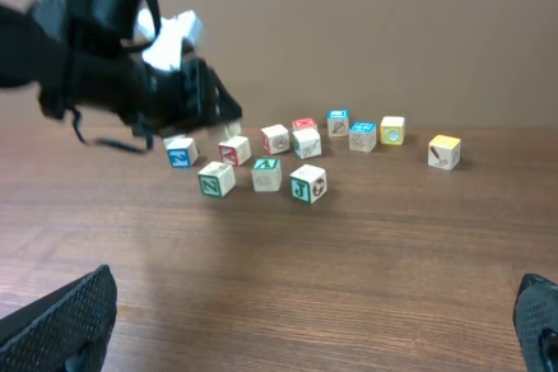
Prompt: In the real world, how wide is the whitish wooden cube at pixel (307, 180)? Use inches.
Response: around 1.6 in

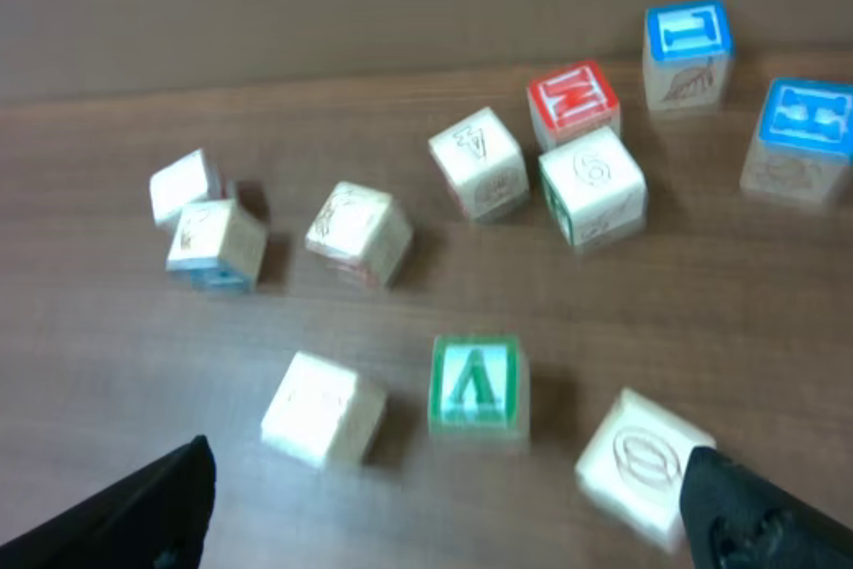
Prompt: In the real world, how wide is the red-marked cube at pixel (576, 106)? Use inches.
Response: around 1.3 in

